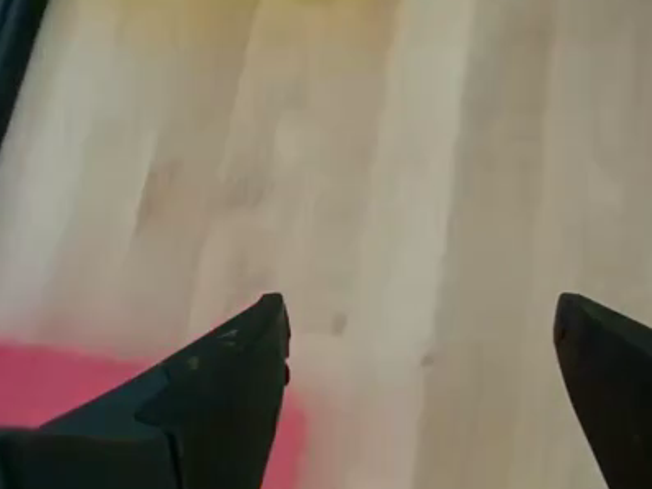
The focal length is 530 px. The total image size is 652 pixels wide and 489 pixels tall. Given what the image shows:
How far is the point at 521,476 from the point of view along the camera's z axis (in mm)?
253

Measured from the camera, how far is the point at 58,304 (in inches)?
13.13

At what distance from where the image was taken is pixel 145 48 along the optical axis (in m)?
0.36

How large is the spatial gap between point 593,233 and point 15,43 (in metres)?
0.39

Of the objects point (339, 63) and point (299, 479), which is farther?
point (339, 63)

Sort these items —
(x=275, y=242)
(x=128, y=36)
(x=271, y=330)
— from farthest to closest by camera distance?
(x=128, y=36) → (x=275, y=242) → (x=271, y=330)

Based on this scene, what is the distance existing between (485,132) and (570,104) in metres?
0.05

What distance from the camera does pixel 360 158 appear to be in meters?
0.31

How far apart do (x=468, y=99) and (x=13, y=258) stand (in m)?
0.30

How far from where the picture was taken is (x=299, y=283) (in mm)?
302

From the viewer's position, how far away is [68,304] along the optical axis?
332 millimetres

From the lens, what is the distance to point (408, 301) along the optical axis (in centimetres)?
28.5

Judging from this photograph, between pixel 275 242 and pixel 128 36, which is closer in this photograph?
pixel 275 242

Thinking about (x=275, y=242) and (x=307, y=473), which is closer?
(x=307, y=473)

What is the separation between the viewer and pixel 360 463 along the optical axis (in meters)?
0.27

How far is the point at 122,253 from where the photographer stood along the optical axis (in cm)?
33.2

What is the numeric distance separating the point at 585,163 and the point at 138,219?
263mm

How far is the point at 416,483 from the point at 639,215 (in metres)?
0.18

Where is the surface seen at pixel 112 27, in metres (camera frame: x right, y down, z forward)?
(-0.145, -0.148, 0.372)

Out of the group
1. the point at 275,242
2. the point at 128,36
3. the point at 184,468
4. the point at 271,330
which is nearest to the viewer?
the point at 184,468

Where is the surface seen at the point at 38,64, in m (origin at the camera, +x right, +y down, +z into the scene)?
(-0.196, -0.124, 0.379)

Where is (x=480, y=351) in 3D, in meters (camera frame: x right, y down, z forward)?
(0.080, 0.056, 0.271)

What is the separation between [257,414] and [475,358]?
20.5 cm
